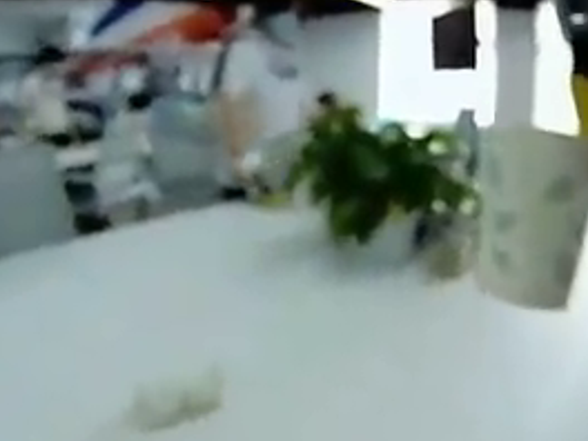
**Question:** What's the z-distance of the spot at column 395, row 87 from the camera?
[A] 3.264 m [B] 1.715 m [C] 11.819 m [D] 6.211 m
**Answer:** D

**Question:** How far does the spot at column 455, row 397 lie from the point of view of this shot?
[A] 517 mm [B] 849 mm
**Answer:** A

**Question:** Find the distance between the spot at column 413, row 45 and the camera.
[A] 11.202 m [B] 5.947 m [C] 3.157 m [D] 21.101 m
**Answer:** B

